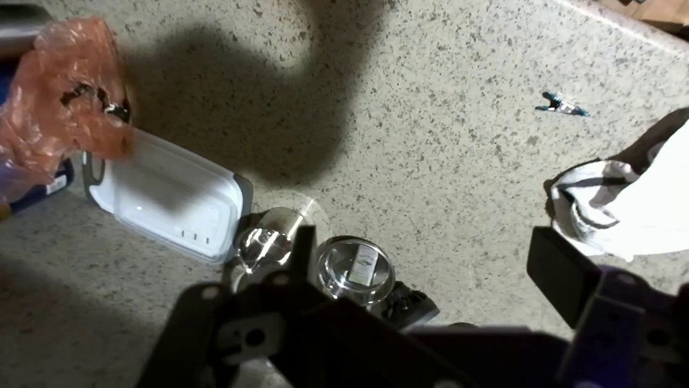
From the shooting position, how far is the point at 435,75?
0.511 m

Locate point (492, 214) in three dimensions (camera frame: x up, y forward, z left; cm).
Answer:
(-2.9, 58.4, -21.4)

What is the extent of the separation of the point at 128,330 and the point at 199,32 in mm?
483

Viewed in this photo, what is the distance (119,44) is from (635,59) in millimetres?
693

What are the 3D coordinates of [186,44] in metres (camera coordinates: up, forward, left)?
(0.215, 0.566, 0.231)

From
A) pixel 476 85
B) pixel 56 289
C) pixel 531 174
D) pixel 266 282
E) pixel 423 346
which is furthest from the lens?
pixel 56 289

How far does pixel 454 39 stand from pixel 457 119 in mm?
102

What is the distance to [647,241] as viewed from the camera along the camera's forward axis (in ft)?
1.713

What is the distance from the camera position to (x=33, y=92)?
0.570 meters

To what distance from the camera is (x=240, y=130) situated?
60.4cm

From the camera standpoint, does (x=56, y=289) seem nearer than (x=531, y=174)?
No

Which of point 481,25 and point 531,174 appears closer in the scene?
point 481,25

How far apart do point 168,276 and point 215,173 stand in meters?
0.235

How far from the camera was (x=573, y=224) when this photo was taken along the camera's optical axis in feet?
1.753

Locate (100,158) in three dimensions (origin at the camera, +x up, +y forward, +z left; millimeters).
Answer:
(57, 622, 389)

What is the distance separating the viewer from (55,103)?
57.7 centimetres

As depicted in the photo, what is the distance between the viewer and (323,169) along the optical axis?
23.72 inches

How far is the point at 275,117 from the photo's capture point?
0.582m

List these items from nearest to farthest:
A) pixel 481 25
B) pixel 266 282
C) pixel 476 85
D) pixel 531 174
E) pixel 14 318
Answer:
pixel 266 282 < pixel 481 25 < pixel 476 85 < pixel 531 174 < pixel 14 318

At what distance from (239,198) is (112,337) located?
307 millimetres

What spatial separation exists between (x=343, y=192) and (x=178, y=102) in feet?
0.945

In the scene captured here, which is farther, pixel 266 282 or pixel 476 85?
pixel 476 85

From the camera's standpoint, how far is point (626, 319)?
9.0 centimetres
